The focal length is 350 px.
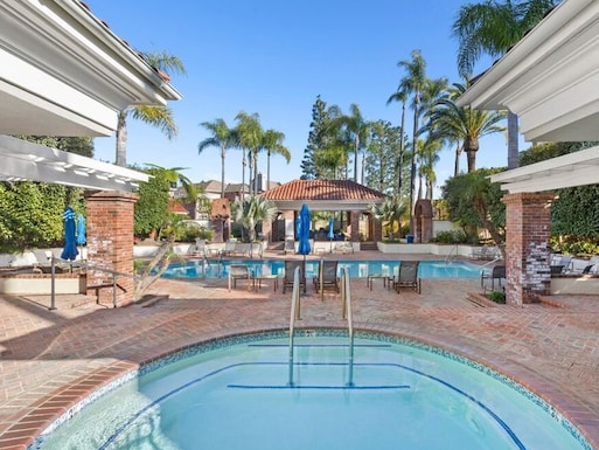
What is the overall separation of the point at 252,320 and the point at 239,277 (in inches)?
160

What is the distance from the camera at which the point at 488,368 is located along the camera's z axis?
531 cm

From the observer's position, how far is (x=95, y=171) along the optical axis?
26.9 ft

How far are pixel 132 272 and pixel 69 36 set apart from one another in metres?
8.46

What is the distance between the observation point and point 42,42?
257 centimetres

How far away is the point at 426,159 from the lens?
35308mm

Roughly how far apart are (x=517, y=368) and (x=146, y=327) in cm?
696

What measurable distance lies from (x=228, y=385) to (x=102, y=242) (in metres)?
5.55

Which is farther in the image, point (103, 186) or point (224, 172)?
point (224, 172)

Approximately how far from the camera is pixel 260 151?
131 ft

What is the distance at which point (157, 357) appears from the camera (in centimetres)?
609

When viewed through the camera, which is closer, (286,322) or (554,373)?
(554,373)

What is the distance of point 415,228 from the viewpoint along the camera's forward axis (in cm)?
2689

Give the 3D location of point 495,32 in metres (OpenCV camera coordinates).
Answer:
(7.25, -7.11, 12.24)

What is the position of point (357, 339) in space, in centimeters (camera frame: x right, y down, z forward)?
(125, 241, 732)

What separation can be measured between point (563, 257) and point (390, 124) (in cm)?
4993

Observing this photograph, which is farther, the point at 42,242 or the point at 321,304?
the point at 42,242

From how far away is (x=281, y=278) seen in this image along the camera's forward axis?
1389cm

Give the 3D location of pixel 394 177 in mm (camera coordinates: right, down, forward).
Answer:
(16957, -8513, 60912)

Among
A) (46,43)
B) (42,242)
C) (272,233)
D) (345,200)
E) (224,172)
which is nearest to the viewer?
(46,43)

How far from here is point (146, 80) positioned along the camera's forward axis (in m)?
3.44

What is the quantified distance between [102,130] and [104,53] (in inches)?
33.0

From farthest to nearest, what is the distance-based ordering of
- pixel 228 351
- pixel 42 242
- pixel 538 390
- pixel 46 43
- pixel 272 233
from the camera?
pixel 272 233 > pixel 42 242 > pixel 228 351 > pixel 538 390 > pixel 46 43
